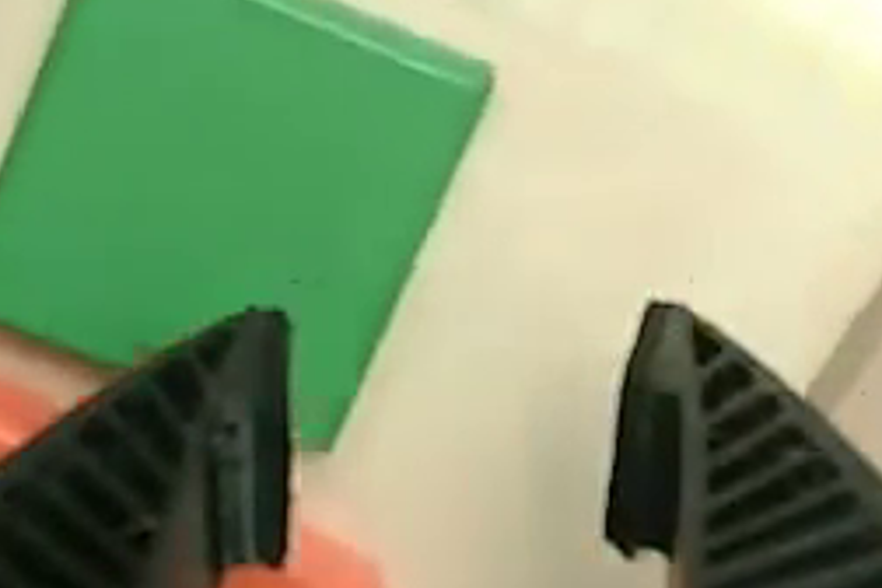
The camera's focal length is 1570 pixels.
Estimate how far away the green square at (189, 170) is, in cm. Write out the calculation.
Real size ≈ 3.5 cm
Edge pixels: (26, 104), (415, 263)
Size in pixels = sqrt((415 - 26)^2 + (263 - 104)^2) = 420 px
Distance from the camera = focal length * real size / size in pixels = 1570 * 3.5 / 420 = 13.1 cm
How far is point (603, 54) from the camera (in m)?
0.14
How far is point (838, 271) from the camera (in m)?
0.14
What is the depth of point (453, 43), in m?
0.14
